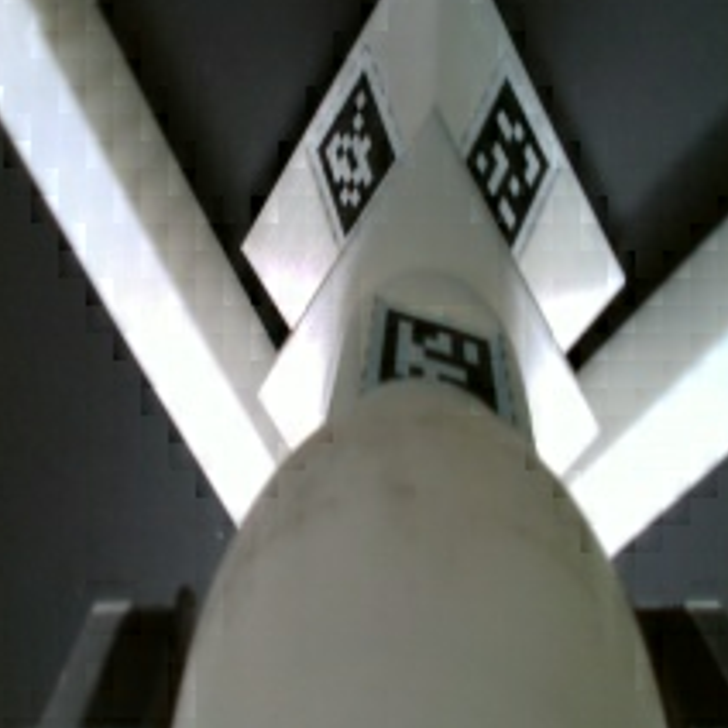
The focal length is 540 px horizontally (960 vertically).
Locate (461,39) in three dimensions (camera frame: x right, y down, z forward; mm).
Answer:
(27, -51, 150)

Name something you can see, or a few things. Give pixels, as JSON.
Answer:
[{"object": "bulb", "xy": [406, 544]}]

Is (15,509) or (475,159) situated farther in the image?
(15,509)

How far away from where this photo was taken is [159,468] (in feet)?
0.70

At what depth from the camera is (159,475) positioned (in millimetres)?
215

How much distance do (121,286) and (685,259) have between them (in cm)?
17.2

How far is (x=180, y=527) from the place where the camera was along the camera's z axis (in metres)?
0.22

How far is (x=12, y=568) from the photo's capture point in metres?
0.24

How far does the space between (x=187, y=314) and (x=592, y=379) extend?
0.12 m

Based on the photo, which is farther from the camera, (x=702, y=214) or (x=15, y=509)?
(x=15, y=509)

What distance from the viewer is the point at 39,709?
25.7 centimetres

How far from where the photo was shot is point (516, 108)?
0.15m

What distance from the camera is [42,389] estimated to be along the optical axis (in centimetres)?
21.0

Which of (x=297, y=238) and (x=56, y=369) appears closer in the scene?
(x=297, y=238)

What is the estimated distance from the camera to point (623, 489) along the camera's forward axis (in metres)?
0.16

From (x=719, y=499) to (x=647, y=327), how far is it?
0.06 m

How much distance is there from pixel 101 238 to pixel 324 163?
0.215 ft

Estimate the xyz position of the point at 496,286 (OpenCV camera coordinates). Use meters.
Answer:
(0.029, -0.009, 0.117)
